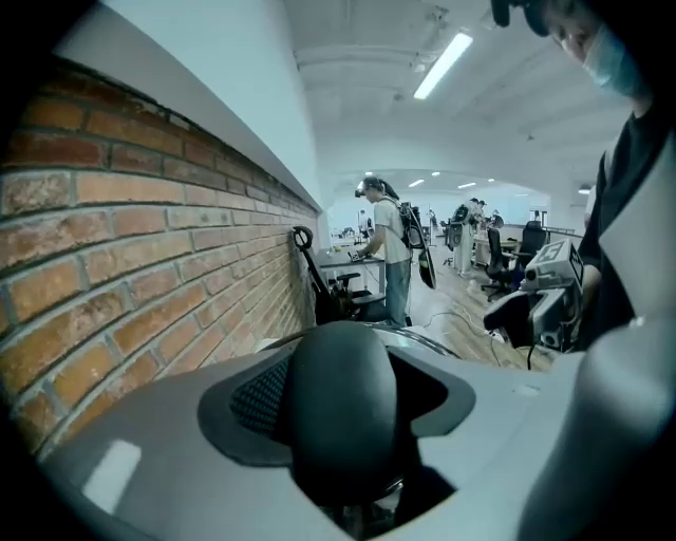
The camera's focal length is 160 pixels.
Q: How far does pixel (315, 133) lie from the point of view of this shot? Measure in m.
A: 2.33
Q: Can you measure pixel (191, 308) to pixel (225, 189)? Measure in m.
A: 0.37
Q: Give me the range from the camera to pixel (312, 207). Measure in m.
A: 2.29
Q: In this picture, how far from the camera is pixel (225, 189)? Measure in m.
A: 0.41
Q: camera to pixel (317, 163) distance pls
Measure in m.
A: 2.28
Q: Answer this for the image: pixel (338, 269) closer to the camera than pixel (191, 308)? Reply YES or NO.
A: NO
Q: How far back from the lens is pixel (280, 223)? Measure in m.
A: 0.91
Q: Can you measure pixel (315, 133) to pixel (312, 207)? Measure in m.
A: 1.52
